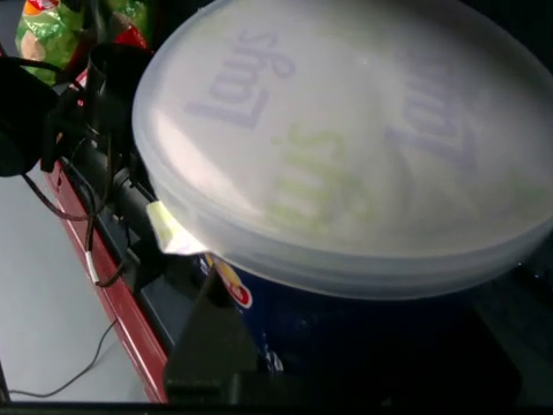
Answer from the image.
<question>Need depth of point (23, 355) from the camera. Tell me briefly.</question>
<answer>About 4.1 feet from the camera.</answer>
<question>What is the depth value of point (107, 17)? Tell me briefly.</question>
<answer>Roughly 2.2 feet.</answer>
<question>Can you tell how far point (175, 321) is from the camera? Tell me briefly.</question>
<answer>Maybe 1.2 feet.</answer>
